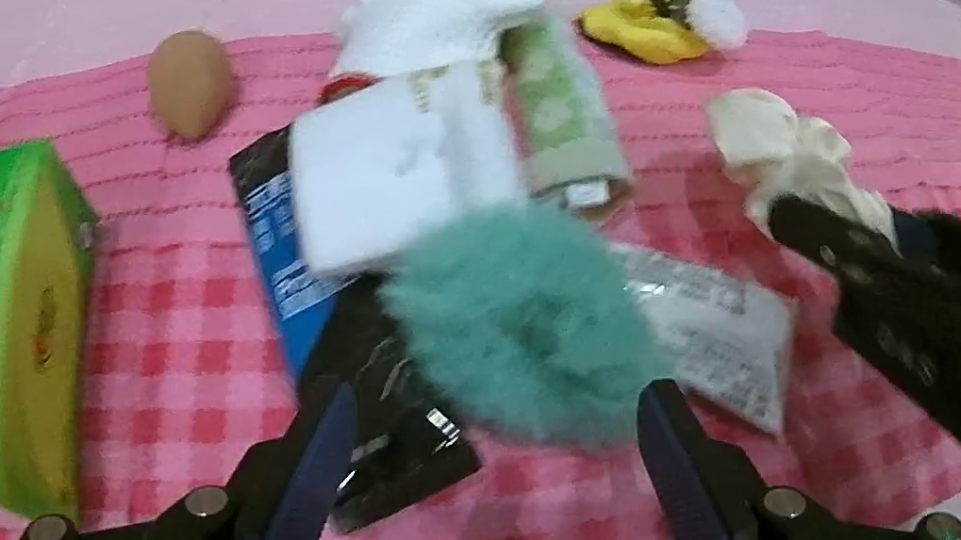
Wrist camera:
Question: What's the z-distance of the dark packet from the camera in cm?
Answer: 17.7 cm

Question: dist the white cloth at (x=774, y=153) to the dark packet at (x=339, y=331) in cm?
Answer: 16.4 cm

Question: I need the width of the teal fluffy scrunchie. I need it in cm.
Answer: 6.2 cm

